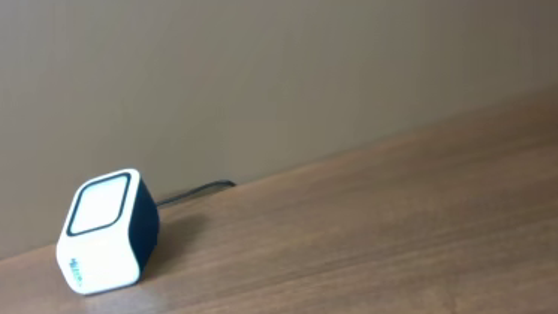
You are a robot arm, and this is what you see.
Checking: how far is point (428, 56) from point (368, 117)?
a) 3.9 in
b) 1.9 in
a)
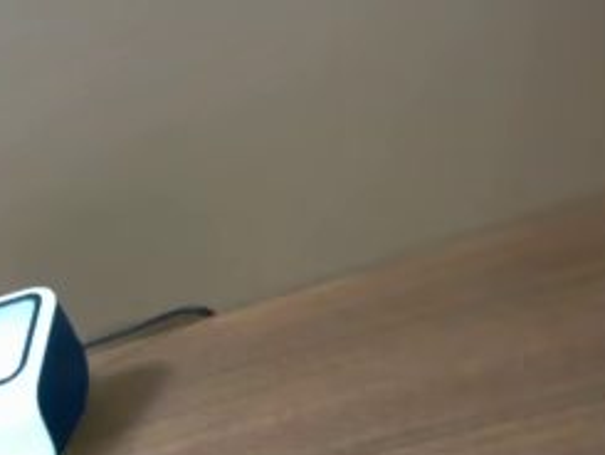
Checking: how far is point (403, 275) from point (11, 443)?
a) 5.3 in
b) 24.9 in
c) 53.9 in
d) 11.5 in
d)
